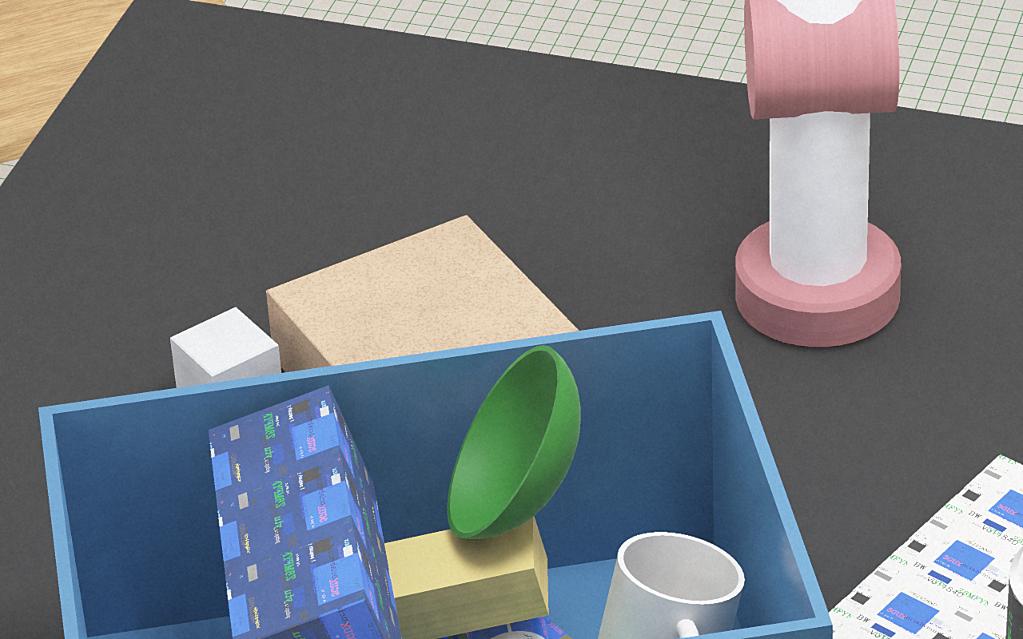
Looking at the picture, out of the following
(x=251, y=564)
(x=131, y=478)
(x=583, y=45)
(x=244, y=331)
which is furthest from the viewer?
(x=583, y=45)

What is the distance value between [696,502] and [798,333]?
196 millimetres

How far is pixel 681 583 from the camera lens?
1999mm

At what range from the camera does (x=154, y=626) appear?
210.4 centimetres

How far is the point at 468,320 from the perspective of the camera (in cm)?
222.9

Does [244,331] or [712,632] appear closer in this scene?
[712,632]

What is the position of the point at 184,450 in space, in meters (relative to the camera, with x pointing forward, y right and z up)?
(2.028, -0.181, -0.073)

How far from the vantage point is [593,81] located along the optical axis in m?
2.518

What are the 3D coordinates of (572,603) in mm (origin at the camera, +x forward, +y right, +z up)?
(2105, 35, -163)

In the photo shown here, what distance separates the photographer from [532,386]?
2.005 metres

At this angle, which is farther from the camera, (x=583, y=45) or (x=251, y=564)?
(x=583, y=45)

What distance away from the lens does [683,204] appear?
240.4 cm

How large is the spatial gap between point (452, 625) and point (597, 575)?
18.2 centimetres

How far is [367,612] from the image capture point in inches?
72.25

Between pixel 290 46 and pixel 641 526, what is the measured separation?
590 mm

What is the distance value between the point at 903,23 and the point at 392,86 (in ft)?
5.928

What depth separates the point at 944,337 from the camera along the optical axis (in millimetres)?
2285
